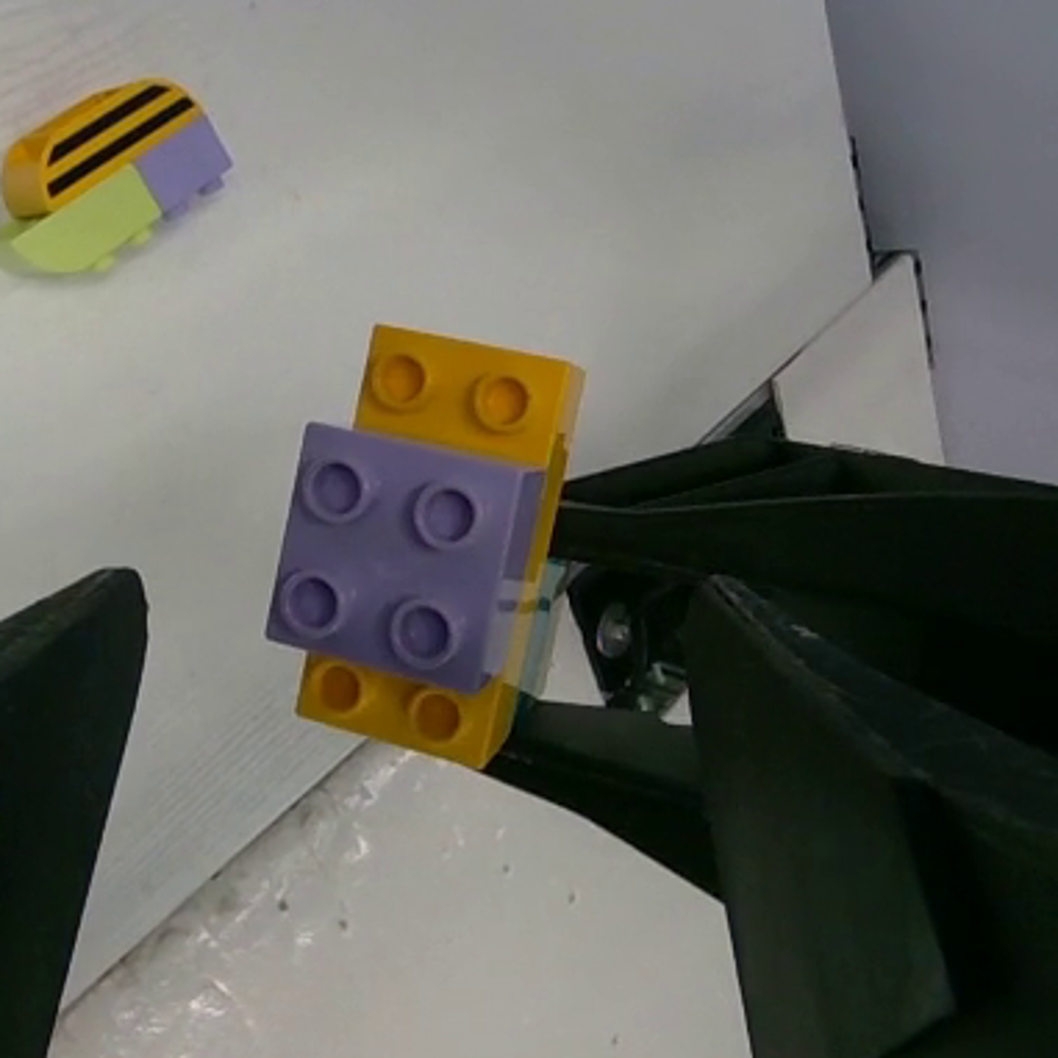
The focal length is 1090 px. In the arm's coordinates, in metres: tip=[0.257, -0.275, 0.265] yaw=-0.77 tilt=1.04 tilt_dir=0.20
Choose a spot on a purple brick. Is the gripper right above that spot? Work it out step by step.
Purple brick: pixel (406, 551)
Going straight down, the gripper lands at: (377, 589)
Error right in the picture ≈ 0.003 m
Error up in the picture ≈ 0.006 m
Picture right, in the arm's axes = (cos(yaw), sin(yaw)) = (cos(-0.77), sin(-0.77)) = (0.718, -0.696)
Picture up, in the arm's axes = (-sin(yaw), cos(yaw)) = (0.696, 0.718)
Move = error right * picture right + error up * picture up = 0.003 * (0.718, -0.696) + 0.006 * (0.696, 0.718) = (0.006, 0.002) m
Goal = tip + move = (0.257, -0.275) + (0.006, 0.002) = (0.263, -0.273) m
Distance to move = sqrt(0.006^2 + 0.002^2) = 0.006 m
Lined up (within 0.02 m)? 0.006 < 0.02, so yes
